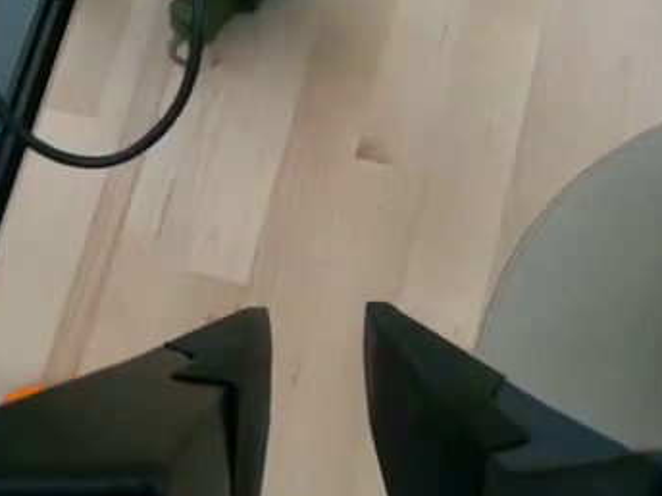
(1) Camera-to-point at (158, 339) range?
Solution: About 0.395 meters.
(2) Compute the norm of the vector from the point at (308, 252) to the point at (314, 102).
Solution: About 0.102 meters.
(3) Give the 3D distance separating the point at (270, 308) and the point at (589, 304).
Solution: About 0.185 meters.
(4) What's the camera's distance to the point at (589, 304)?
Solution: About 0.376 meters.
(5) Range to the point at (455, 262)?
Solution: About 0.388 meters.
